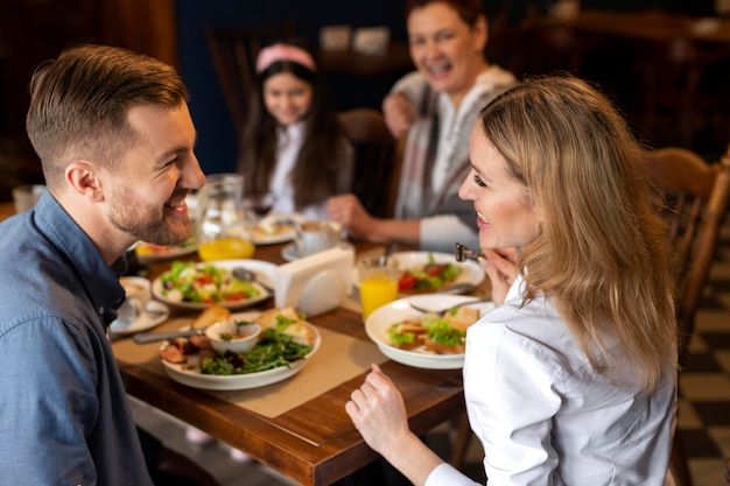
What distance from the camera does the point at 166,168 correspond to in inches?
54.1

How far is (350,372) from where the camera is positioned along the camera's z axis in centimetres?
155

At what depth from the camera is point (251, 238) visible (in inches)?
89.8

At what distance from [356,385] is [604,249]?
0.51m

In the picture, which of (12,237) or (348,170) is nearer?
(12,237)

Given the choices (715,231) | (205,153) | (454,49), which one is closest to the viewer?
(715,231)

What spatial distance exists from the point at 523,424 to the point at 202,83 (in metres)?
3.96

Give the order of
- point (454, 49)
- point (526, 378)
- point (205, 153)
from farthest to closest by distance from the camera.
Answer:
point (205, 153) → point (454, 49) → point (526, 378)

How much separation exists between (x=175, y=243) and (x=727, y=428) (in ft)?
7.30

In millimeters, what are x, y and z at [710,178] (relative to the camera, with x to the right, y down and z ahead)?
(814, -151, 2016)

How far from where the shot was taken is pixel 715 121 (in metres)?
7.07

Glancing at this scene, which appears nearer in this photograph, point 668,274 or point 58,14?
point 668,274

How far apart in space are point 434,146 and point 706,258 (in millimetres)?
1010

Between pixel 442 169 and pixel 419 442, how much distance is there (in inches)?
57.5

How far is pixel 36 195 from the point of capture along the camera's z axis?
2.22 metres

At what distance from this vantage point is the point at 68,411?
113 centimetres

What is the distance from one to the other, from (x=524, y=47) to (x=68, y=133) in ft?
15.5

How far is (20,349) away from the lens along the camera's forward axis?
1.14 m

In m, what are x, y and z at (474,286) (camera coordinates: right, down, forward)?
(0.25, 0.10, 1.94)

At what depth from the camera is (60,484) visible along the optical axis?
110 cm

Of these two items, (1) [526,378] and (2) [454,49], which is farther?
(2) [454,49]

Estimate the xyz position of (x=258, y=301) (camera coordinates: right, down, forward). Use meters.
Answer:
(-0.23, 0.13, 1.88)

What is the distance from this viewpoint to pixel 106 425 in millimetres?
1252
